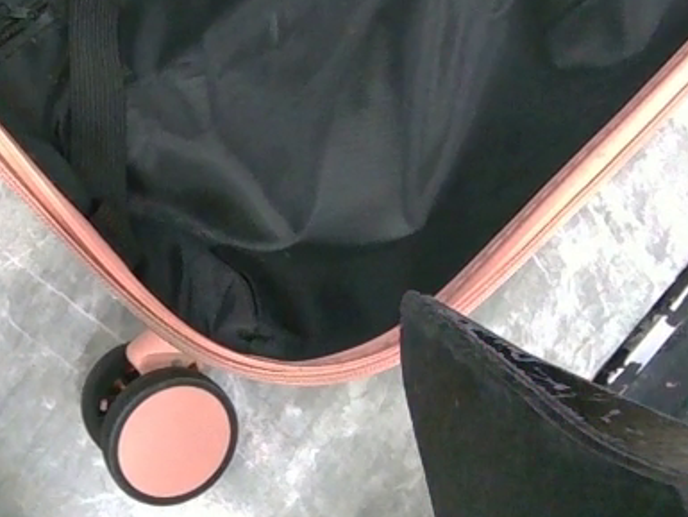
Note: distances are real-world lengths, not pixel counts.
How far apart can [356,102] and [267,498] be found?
0.612 feet

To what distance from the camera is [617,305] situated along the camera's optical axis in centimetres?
43.0

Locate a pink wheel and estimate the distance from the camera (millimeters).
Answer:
[168,433], 295 millimeters

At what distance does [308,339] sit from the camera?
0.936 feet

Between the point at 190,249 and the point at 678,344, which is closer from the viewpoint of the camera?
the point at 190,249

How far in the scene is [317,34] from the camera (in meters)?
0.35

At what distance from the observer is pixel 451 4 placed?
1.214ft

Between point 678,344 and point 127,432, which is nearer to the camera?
point 127,432

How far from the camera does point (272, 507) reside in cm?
36.5

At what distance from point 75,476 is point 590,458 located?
29.8cm

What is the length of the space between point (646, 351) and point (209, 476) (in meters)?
0.25

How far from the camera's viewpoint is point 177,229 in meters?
0.33

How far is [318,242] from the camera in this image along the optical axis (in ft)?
1.12

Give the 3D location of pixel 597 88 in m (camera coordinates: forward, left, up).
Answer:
(0.337, -0.102, 0.071)

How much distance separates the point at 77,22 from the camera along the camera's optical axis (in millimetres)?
317

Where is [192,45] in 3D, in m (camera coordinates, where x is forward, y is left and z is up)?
(0.332, 0.067, 0.094)

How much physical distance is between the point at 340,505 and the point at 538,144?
0.617 ft
